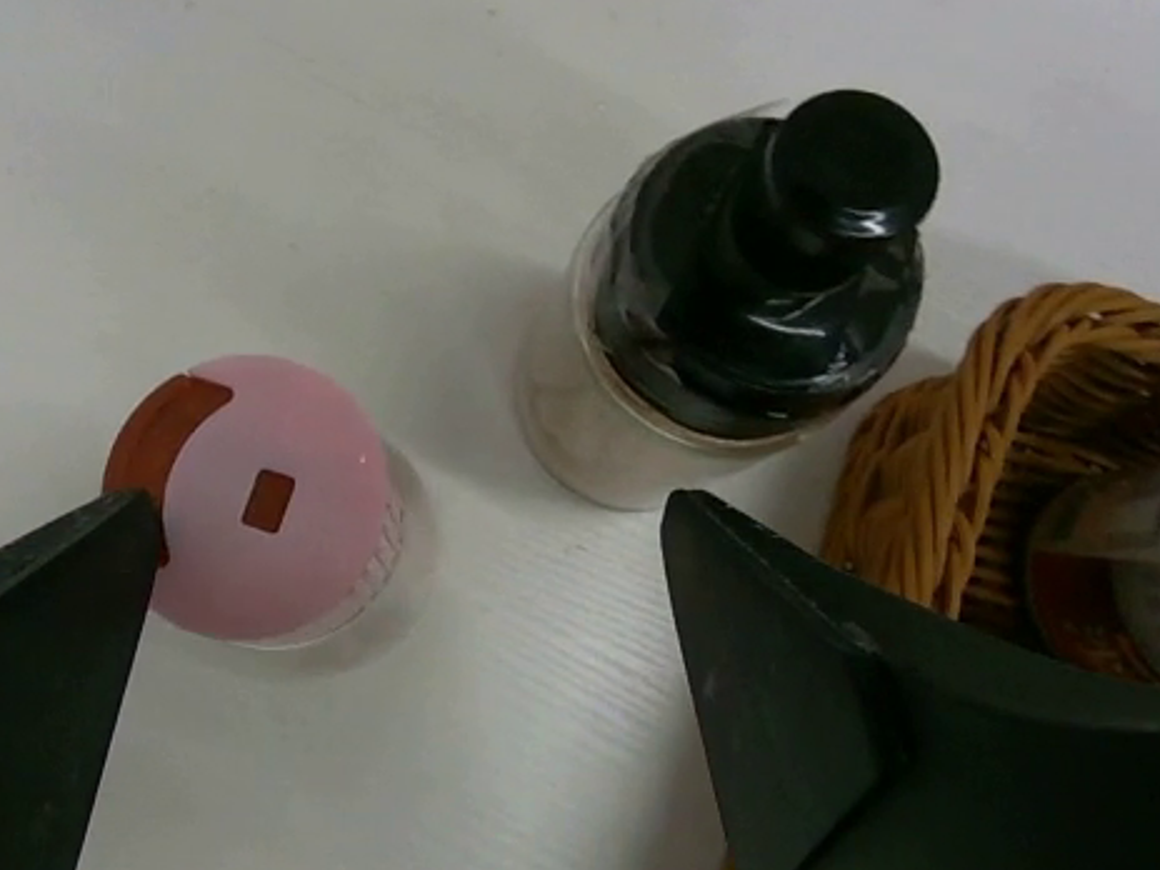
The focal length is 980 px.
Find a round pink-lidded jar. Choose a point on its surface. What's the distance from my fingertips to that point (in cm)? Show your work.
Where the fingertips would meet: at (405, 515), depth ~ 14.9 cm
Round pink-lidded jar: at (263, 466), depth ~ 15.8 cm
Ahead = object depth - fingertip depth = 15.8 - 14.9 = 0.9 cm
Right of the fingertips ~ -2.3 cm
Down from the fingertips ~ -0.7 cm
Distance = sqrt(ahead**2 + right**2 + down**2) = sqrt(0.9**2 + (-2.3)**2 + (-0.7)**2) = 2.6 cm
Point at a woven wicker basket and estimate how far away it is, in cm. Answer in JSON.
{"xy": [1086, 378], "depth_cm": 24.2}
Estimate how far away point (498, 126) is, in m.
0.298
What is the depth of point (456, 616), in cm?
25.9
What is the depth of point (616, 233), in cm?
17.8
